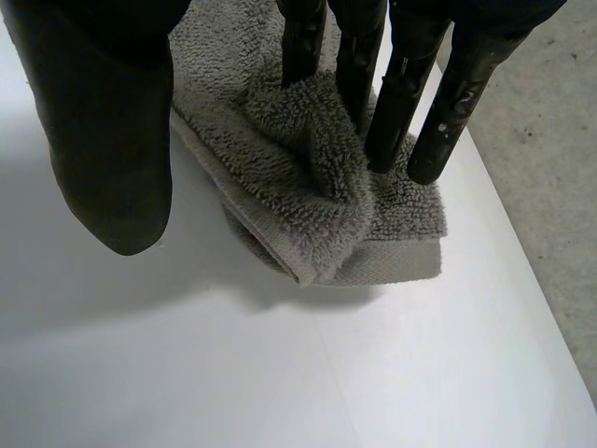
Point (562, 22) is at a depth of 53.3 centimetres.
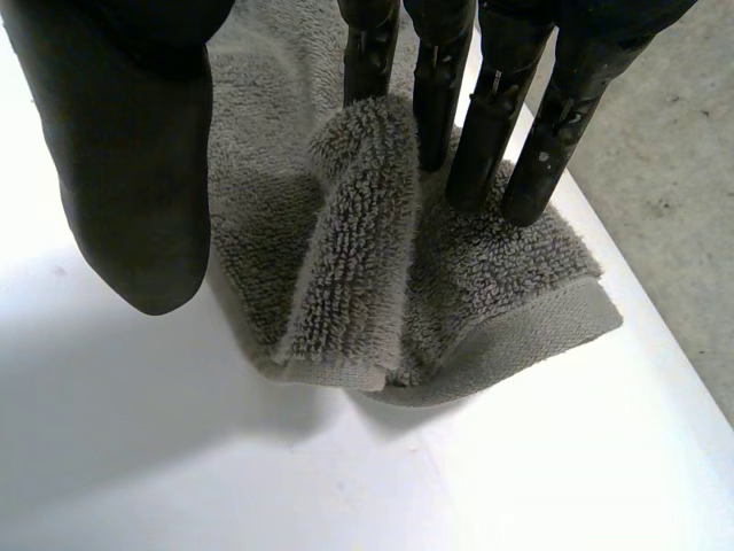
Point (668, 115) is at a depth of 57.9 centimetres.
